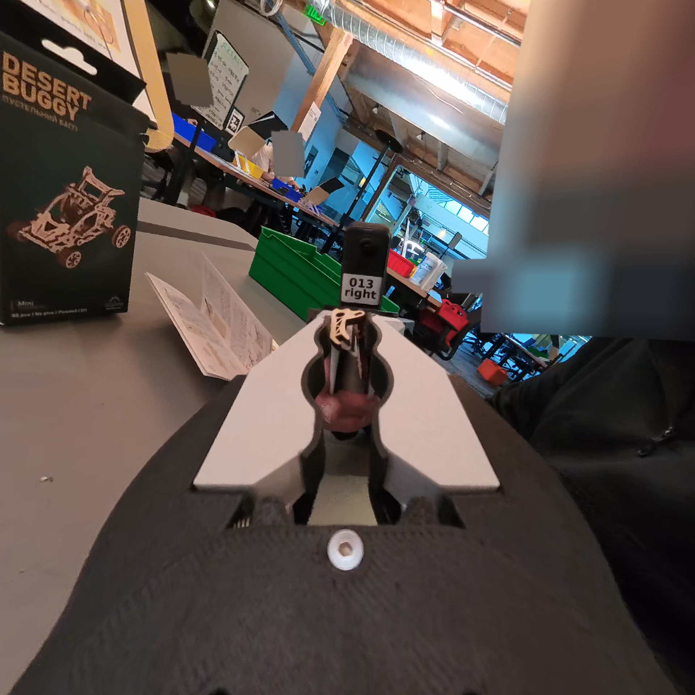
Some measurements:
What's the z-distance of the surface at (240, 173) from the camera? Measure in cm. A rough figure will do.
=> 228cm
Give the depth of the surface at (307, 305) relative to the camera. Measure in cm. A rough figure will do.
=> 56cm
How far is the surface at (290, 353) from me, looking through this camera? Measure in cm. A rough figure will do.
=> 10cm
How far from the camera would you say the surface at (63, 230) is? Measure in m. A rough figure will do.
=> 0.23m
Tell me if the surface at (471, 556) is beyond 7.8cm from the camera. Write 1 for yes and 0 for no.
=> 0
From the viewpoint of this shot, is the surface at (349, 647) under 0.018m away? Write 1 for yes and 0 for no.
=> 0
